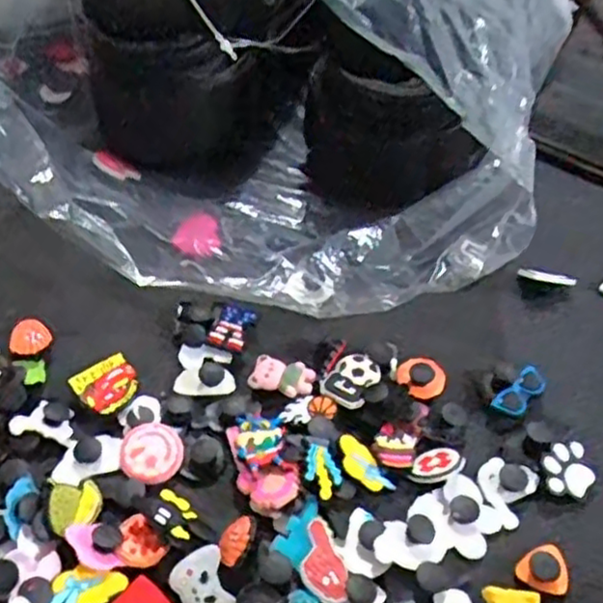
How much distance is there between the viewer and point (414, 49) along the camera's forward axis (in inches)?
11.56

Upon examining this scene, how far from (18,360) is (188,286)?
0.281 ft

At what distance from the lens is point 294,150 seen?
44.6cm

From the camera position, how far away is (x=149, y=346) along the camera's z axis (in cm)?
33.5

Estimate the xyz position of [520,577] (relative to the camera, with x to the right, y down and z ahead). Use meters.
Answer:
(0.085, 0.107, 0.269)

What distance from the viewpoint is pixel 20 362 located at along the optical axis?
0.319 metres

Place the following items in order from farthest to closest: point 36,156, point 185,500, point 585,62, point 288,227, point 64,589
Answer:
1. point 585,62
2. point 288,227
3. point 36,156
4. point 185,500
5. point 64,589

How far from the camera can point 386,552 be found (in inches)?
10.35

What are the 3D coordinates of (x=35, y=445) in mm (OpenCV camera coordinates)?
(-113, 61, 293)

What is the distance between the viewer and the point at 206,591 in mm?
253

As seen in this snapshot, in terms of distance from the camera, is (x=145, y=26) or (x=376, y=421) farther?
(x=145, y=26)

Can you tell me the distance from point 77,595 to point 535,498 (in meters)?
0.187

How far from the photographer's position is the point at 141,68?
38.9 centimetres

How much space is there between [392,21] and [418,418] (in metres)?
0.168

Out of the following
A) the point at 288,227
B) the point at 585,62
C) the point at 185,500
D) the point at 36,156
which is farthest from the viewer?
the point at 585,62

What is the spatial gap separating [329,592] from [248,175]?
253 mm

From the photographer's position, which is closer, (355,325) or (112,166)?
(355,325)

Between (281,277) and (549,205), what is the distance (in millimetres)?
207

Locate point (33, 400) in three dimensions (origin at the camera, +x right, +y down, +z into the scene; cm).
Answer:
(-11.9, 4.4, 30.7)

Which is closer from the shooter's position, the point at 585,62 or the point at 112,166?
the point at 112,166

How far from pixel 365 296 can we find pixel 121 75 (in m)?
0.194

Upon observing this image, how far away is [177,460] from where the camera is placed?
28.9cm

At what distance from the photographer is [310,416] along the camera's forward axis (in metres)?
0.305
